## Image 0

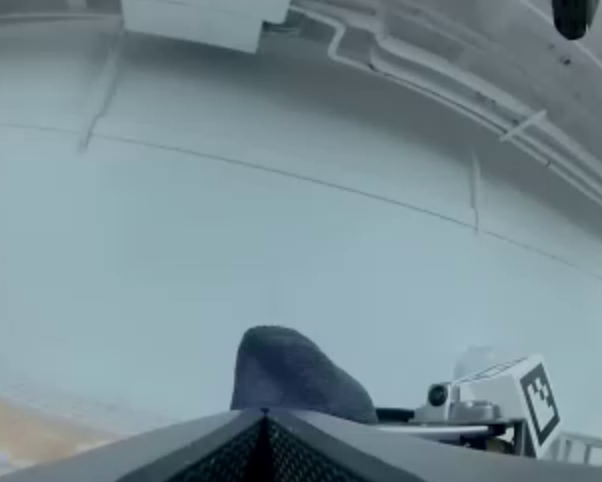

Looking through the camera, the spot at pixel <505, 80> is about 1.68 meters away.
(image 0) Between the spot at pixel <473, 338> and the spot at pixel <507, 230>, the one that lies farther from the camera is the spot at pixel <507, 230>.
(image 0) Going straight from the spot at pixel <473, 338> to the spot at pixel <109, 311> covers 2.16 meters.
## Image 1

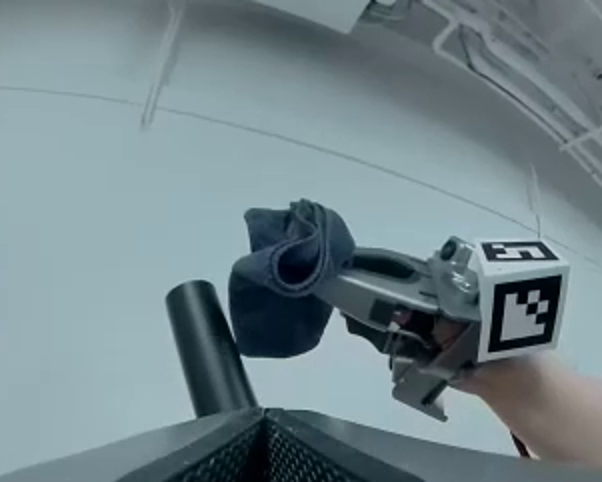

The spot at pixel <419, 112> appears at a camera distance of 1.82 meters.
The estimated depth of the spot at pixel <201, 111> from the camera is 1.30 meters.
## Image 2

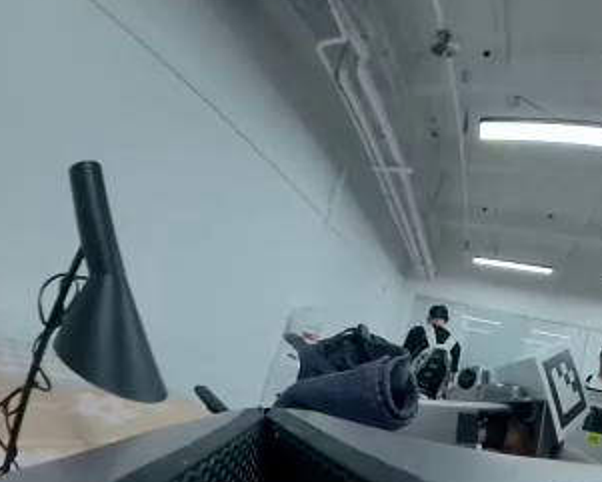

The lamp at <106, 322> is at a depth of 0.29 meters.
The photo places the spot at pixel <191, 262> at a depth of 1.58 meters.
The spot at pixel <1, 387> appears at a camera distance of 0.49 meters.
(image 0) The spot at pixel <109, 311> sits 1.29 meters from the camera.
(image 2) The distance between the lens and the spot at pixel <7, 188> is 0.80 meters.
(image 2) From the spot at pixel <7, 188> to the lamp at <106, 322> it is 1.02 meters.
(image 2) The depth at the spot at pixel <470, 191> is 4.04 meters.
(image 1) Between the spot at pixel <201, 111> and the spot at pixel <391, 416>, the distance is 1.63 meters.
